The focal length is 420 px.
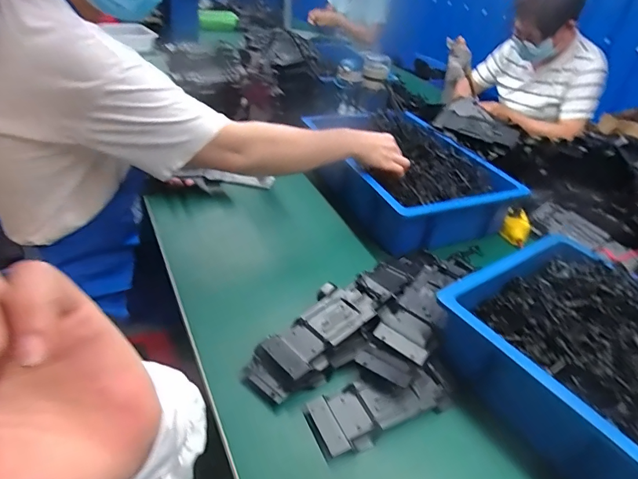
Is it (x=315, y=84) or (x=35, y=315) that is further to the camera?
(x=315, y=84)

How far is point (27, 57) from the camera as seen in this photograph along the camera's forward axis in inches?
25.99

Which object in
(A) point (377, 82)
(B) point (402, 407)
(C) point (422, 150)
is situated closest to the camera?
(B) point (402, 407)

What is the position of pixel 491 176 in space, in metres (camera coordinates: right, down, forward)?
(0.363, -0.132, 0.884)

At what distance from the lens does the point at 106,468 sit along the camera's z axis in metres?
0.178

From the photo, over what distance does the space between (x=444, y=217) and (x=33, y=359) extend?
28.52 inches

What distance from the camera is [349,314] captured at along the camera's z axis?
597mm

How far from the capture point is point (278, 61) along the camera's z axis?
1119mm

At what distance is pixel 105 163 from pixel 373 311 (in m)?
0.498

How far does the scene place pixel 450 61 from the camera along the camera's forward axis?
1.236 meters

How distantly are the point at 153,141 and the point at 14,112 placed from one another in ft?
0.673

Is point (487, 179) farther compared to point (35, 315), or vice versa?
point (487, 179)

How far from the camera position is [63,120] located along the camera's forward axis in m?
0.633

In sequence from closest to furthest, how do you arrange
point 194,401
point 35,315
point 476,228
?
point 35,315, point 194,401, point 476,228

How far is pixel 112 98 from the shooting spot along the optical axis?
608 mm

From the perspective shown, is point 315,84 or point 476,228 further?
point 315,84

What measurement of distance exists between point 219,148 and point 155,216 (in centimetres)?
28.9

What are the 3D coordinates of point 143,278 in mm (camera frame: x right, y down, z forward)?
(-360, 81, 870)

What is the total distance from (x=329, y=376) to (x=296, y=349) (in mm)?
59

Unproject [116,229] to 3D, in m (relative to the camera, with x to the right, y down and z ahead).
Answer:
(-0.395, -0.018, 0.823)

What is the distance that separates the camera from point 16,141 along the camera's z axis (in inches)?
25.63

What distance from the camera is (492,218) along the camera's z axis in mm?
834

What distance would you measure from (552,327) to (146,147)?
630 mm
